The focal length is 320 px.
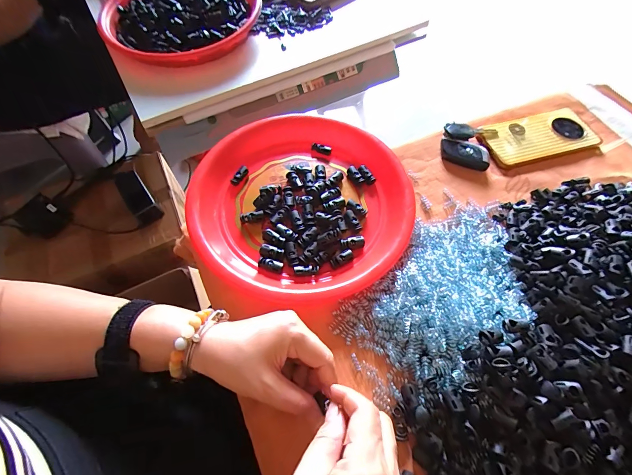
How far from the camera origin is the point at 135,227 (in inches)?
27.68

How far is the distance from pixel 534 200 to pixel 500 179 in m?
0.048

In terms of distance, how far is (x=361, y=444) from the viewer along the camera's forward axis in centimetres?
20.2

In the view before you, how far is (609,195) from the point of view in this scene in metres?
0.390

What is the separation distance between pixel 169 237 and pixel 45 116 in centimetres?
49.8

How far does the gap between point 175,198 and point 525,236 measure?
715 mm

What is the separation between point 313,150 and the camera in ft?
1.432

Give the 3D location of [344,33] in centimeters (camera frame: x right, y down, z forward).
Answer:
(5.6, -39.5, 62.6)

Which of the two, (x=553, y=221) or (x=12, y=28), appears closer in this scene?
(x=553, y=221)

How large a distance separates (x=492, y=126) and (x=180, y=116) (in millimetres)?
446

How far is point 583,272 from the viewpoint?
0.305 metres

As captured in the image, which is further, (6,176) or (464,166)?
(6,176)

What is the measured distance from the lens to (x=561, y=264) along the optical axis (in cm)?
32.3

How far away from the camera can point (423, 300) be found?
1.042 ft

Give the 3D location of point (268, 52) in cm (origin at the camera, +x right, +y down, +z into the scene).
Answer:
(-7.9, -30.9, 54.0)

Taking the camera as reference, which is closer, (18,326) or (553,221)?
(18,326)

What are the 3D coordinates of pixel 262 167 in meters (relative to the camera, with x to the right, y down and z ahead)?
(-0.070, -0.092, 0.425)

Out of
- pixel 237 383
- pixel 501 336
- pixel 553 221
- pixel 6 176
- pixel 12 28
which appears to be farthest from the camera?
pixel 6 176

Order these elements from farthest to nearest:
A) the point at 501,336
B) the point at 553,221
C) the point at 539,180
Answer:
the point at 539,180
the point at 553,221
the point at 501,336

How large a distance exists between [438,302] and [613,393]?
149mm

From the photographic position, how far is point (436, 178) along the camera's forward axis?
42.5 cm

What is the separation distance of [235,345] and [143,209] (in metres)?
0.571

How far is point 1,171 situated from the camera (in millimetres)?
732
